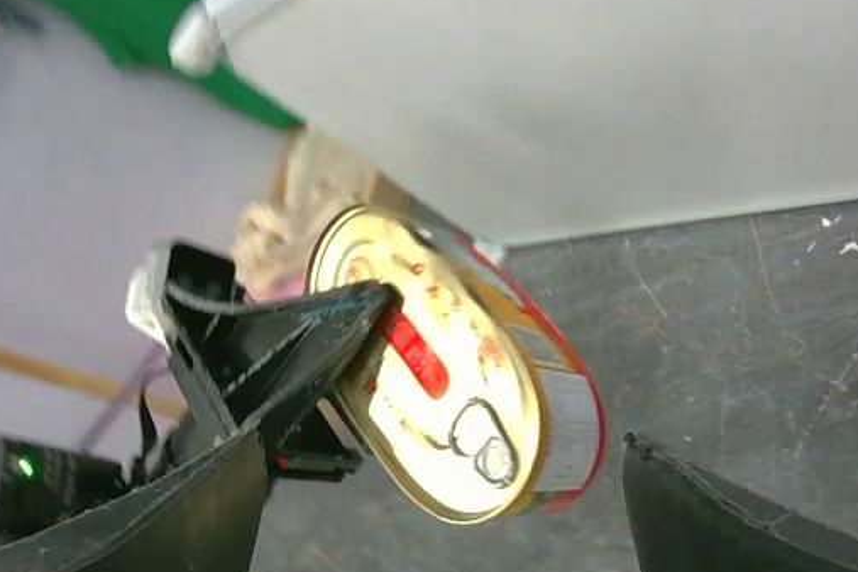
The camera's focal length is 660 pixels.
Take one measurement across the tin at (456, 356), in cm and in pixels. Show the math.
Actual span ~ 8.3 cm
Edge pixels: (359, 433), (530, 299)
Span in the image = sqrt((530 - 359)**2 + (433 - 299)**2) = 217 px
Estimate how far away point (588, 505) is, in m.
0.478
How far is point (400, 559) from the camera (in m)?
0.588
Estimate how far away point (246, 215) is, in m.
0.838
